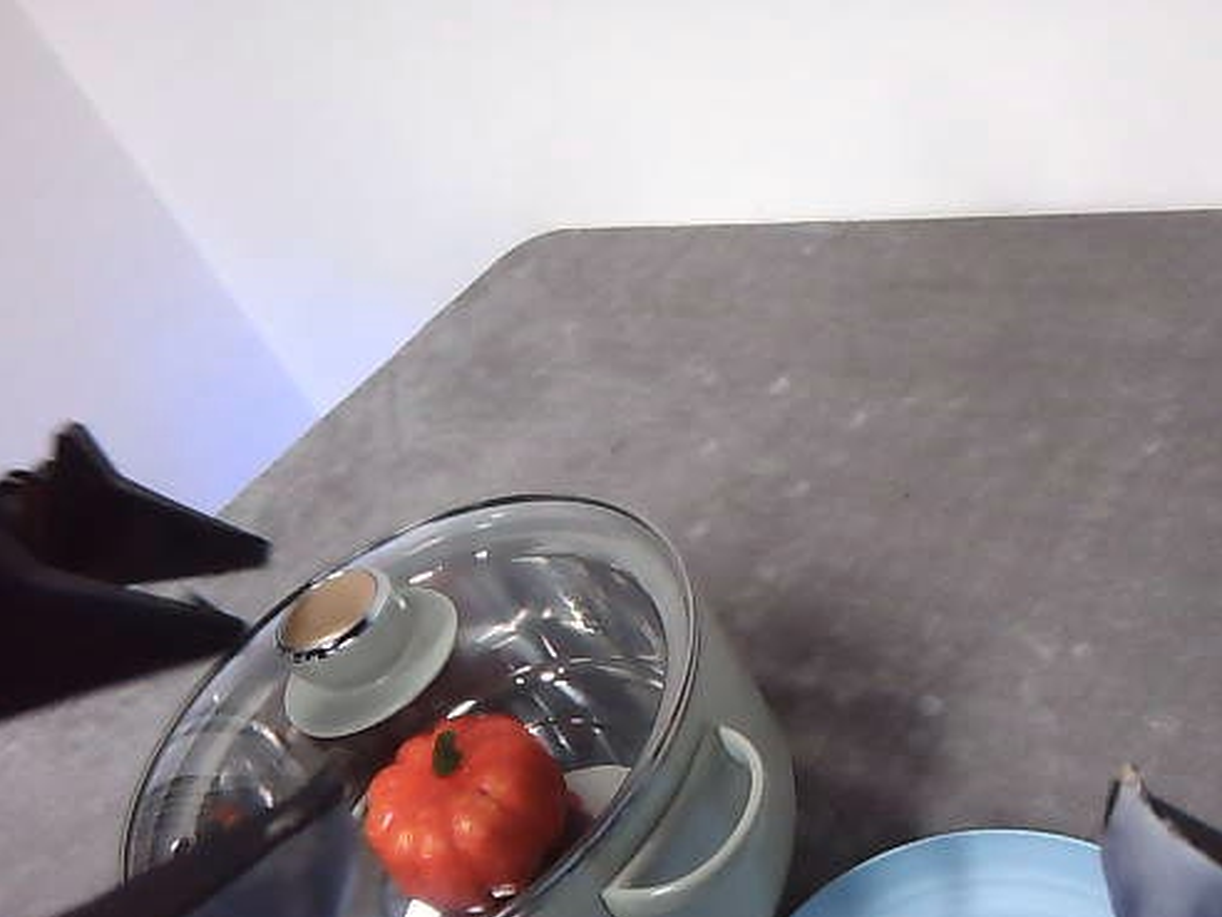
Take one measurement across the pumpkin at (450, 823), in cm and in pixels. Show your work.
True size ≈ 7.4 cm
Endpoints: (386, 867), (549, 758)
Size in the image = √((549 - 386)² + (867 - 758)²) = 196 px
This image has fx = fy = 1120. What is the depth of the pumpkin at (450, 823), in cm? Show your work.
Depth = focal length × true size / size in the image = 1120 × 7.4 / 196 = 42.3 cm
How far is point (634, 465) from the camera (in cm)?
73.5
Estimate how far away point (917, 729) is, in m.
0.508
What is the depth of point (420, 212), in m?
1.137
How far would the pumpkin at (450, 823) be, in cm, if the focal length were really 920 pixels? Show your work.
Depth = focal length × true size / size in the image = 920 × 7.4 / 196 = 34.7 cm
